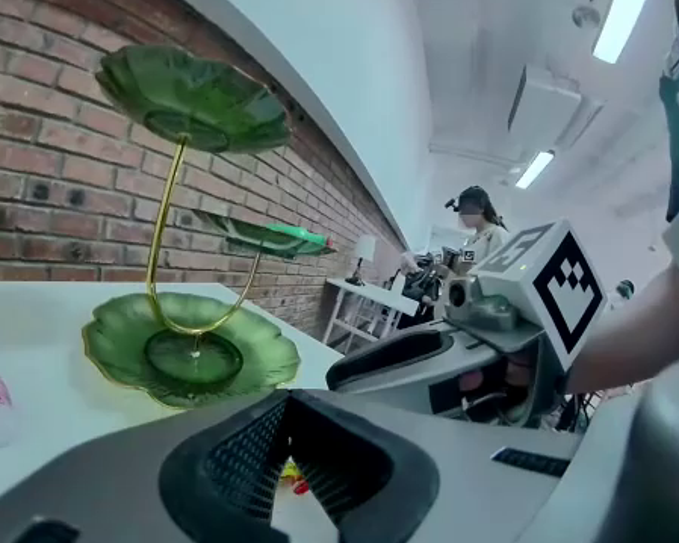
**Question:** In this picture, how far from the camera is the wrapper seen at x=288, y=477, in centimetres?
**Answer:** 14.8 centimetres.

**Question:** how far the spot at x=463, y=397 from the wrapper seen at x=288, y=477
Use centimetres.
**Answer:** 15.2 centimetres.

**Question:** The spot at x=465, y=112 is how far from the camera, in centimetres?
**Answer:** 252.6 centimetres.

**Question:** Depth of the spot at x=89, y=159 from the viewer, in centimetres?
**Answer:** 26.7 centimetres.

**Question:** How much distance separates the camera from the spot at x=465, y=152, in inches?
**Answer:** 118.2 inches.

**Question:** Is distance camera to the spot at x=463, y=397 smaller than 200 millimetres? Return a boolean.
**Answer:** True

